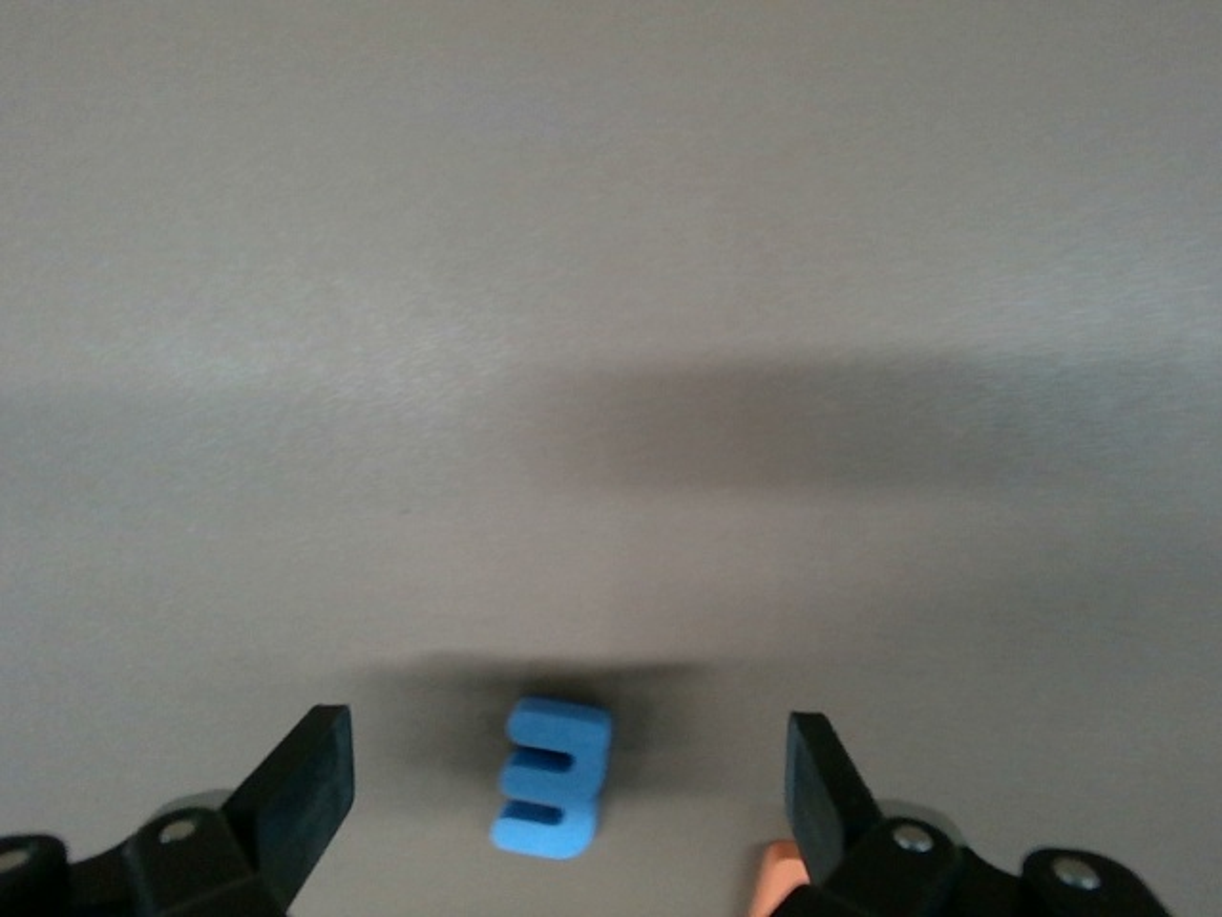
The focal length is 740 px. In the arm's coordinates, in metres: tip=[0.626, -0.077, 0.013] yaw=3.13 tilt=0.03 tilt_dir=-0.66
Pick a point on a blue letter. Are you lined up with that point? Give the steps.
Blue letter: at (554, 776)
Going straight down, the gripper lands at: (574, 726)
Offset right in the image: about -0.005 m
Offset up in the image: about -0.013 m
Image right, in the arm's axes = (cos(yaw), sin(yaw)) = (cos(3.13), sin(3.13)) = (-1.000, 0.012)
Image up, in the arm's axes = (-sin(yaw), cos(yaw)) = (-0.012, -1.000)
Move = offset right * image right + offset up * image up = -0.005 * (-1.000, 0.012) + (-0.013) * (-0.012, -1.000) = (0.005, 0.013) m
Goal = tip + move = (0.626, -0.077) + (0.005, 0.013) = (0.631, -0.064) m
Distance to move = sqrt(0.005^2 + 0.013^2) = 0.014 m
Lined up (within 0.02 m)? 0.014 < 0.02, so yes
